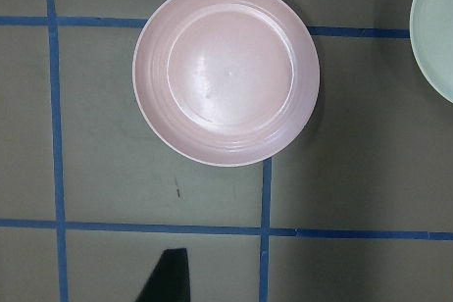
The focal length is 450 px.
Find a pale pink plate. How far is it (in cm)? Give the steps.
Location: (226, 64)
Edge pixels: (133, 73), (319, 73)
Apparent size = 319 − 133 = 186 px
Actual size ≈ 20.2 cm
Depth = focal length × actual size ÷ apparent size = 450 × 20.2 ÷ 186 = 48.9 cm
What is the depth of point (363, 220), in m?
0.545
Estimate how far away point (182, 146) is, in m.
0.514
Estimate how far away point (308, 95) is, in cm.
50.6
